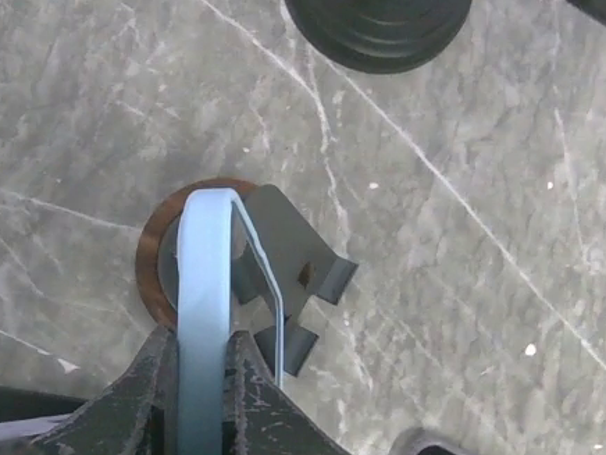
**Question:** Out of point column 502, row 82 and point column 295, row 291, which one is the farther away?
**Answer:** point column 502, row 82

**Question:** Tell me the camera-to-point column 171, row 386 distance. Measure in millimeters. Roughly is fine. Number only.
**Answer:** 99

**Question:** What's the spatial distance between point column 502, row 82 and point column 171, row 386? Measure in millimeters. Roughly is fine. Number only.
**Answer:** 331

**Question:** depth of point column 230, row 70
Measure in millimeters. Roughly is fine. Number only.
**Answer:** 342

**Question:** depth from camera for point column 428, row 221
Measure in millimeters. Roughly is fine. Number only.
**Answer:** 355

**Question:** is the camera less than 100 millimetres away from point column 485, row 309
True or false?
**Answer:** false

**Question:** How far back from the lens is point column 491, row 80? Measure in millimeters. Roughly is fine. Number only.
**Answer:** 376

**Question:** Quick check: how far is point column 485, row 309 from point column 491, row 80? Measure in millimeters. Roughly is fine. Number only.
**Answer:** 136

